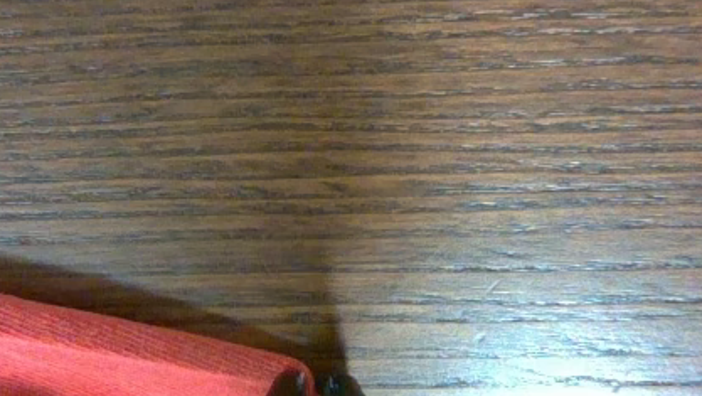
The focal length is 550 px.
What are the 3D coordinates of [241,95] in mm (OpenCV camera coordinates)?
(-18, -16, 86)

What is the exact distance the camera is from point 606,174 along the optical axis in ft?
0.295

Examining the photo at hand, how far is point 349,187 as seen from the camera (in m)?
0.090

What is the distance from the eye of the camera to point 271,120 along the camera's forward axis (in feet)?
0.286

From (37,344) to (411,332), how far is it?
0.067 metres

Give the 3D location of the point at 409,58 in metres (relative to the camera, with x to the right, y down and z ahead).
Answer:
(0.009, -0.022, 0.086)

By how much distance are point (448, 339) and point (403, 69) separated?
0.047 m

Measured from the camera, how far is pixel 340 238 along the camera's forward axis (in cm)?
9.2

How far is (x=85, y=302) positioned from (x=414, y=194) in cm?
6.1

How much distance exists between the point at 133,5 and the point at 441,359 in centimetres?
7.8

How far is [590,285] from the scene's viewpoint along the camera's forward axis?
0.308ft

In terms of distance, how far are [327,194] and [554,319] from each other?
4.4cm

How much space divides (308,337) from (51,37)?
66mm

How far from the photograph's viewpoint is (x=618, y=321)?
3.76 inches

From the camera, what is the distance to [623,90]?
87mm

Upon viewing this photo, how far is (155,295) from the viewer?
94 millimetres

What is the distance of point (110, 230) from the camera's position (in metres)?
0.092

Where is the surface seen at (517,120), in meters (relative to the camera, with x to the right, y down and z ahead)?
(0.026, -0.012, 0.088)
